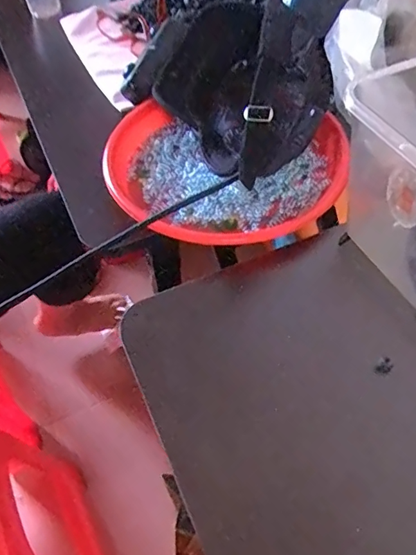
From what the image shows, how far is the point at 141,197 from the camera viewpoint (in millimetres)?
489

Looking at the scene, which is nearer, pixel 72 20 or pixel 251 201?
pixel 251 201

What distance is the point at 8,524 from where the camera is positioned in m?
0.63

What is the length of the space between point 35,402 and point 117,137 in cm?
85.0

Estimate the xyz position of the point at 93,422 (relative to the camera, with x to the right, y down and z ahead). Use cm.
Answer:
(-29.0, 36.8, 122.4)

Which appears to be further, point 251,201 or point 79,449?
point 79,449

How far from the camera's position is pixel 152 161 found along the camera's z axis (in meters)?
0.52

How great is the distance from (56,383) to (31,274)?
0.53 metres

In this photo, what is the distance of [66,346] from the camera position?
1279 mm

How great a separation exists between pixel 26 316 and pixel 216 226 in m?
0.85

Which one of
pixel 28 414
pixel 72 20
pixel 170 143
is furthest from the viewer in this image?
pixel 28 414

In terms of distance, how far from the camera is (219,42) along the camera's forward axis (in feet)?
1.86

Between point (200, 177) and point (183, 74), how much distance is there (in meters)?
0.15

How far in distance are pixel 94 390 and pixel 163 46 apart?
88.0 cm

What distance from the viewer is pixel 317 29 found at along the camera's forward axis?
0.61 metres

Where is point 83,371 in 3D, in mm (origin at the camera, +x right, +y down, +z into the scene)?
(-308, 232, 1192)

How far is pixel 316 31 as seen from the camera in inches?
23.97

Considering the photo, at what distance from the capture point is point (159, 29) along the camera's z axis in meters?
0.58

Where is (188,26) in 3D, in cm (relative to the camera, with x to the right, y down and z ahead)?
(-2.4, -29.6, 57.4)

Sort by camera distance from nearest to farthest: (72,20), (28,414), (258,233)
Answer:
(258,233) → (72,20) → (28,414)

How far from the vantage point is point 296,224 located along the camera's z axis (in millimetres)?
439

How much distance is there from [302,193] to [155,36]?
10.98 inches

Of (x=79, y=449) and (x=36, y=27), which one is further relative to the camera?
(x=79, y=449)
